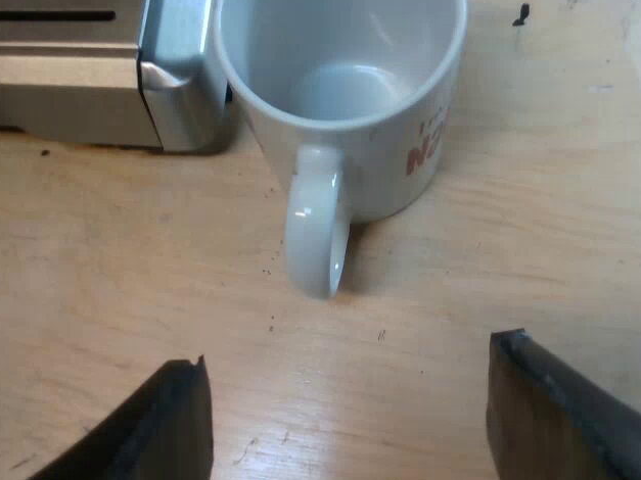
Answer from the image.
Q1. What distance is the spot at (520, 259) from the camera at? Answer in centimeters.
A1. 27.1 cm

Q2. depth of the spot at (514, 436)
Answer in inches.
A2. 4.2 in

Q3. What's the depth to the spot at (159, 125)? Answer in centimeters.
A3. 26.7 cm

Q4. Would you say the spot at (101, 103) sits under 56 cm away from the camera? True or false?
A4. true

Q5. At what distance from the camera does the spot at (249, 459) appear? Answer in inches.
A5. 10.3 in

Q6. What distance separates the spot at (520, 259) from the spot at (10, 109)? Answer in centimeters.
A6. 23.0 cm

